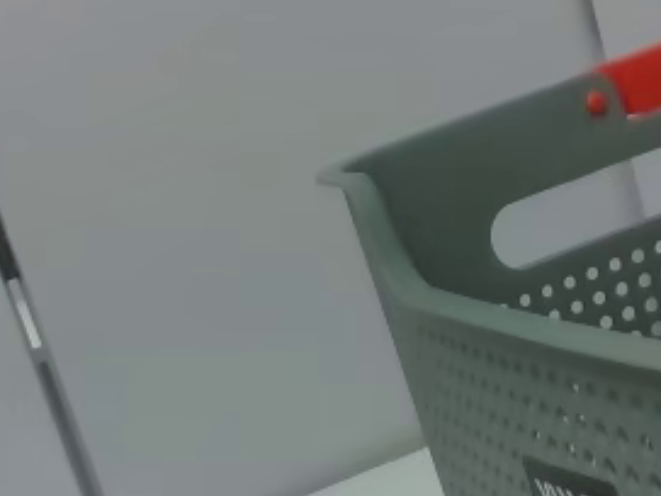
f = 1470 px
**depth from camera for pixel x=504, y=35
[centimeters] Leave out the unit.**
83.3

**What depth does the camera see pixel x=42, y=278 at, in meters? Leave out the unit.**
0.771

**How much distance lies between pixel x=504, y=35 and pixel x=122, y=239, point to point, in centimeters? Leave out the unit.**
24.1

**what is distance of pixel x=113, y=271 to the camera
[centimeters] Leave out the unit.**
78.2

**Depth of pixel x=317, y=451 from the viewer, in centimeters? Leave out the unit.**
82.5

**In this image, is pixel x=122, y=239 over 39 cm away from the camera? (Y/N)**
Y

